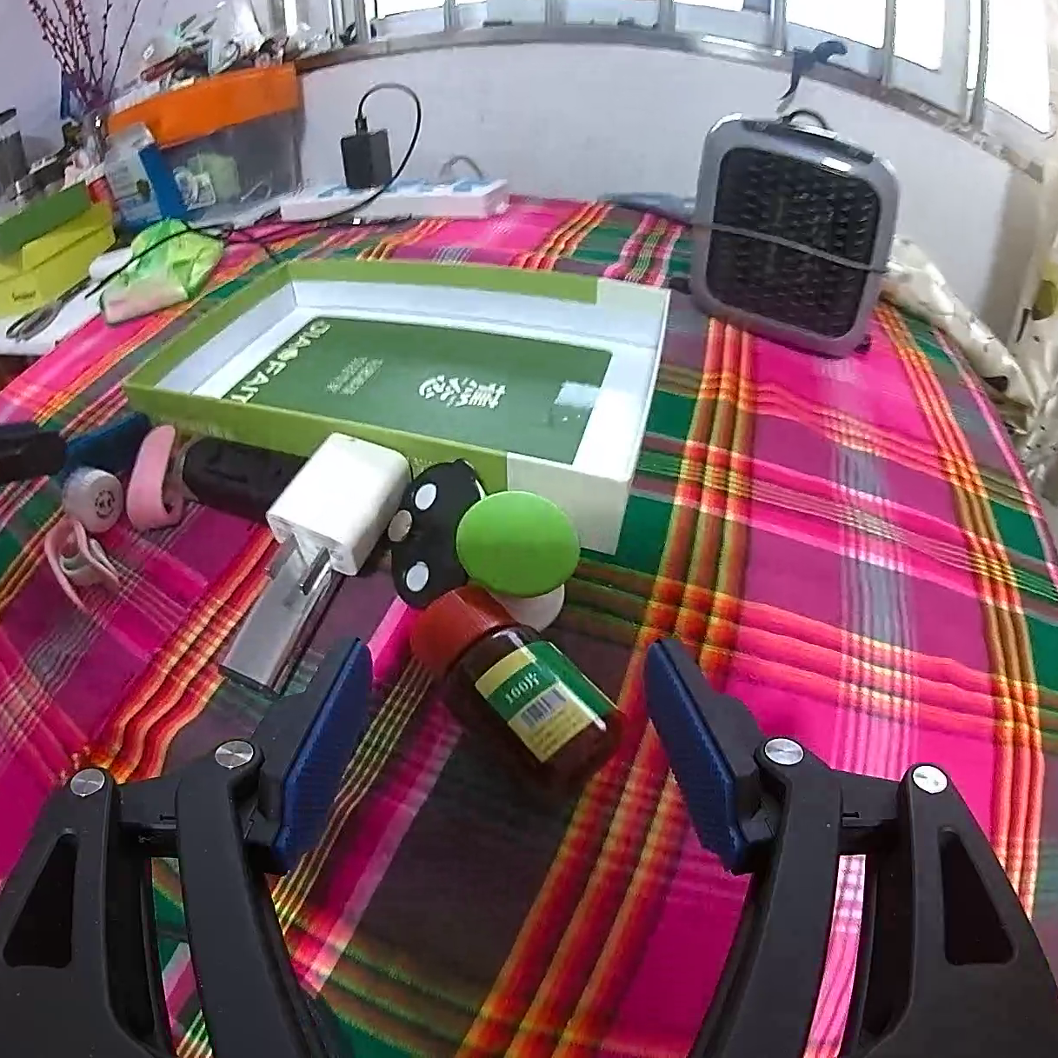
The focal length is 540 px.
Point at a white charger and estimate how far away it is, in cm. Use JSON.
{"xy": [340, 502], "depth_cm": 15.9}
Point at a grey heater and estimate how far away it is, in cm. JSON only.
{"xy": [794, 208], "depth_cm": 22.1}
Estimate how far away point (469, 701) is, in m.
0.119
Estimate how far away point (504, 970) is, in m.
0.092
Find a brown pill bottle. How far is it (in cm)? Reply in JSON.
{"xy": [509, 687], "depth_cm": 11.5}
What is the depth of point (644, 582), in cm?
17.0
